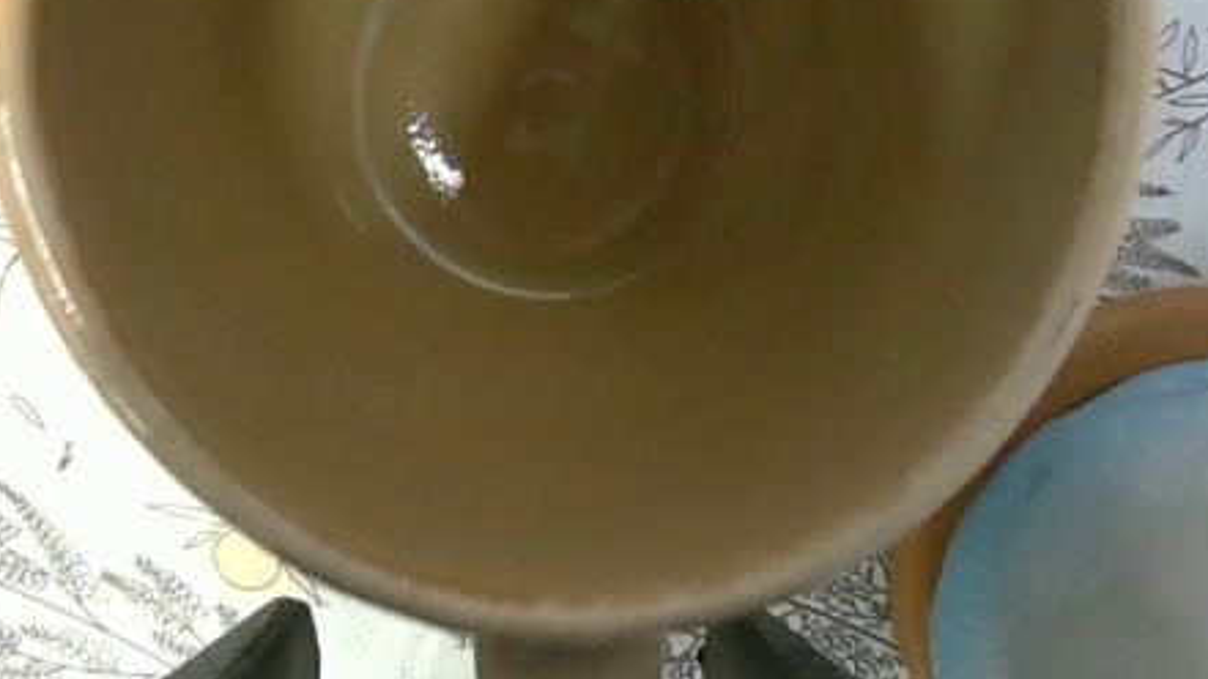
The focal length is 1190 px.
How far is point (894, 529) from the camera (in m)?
0.090
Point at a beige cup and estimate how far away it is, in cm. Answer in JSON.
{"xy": [565, 132], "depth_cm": 15.4}
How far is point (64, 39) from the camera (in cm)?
8.6
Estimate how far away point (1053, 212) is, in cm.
8.8
